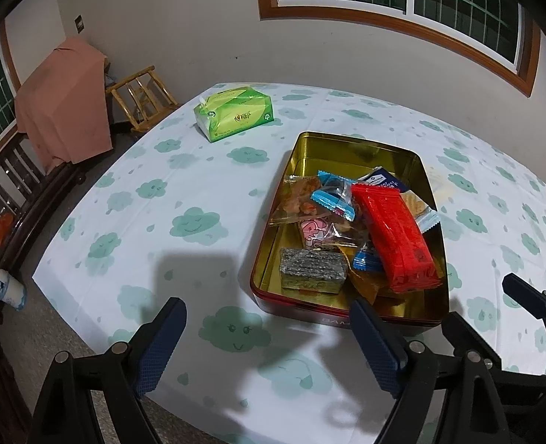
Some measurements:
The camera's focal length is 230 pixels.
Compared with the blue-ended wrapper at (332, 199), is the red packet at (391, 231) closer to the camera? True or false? True.
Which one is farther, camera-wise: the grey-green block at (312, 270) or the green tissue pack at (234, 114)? green tissue pack
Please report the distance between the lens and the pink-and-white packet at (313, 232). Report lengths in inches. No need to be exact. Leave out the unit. 9
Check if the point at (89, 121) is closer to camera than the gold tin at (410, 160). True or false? False.
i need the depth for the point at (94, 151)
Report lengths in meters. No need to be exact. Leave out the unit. 1.45
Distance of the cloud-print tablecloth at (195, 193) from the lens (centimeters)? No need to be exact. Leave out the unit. 31
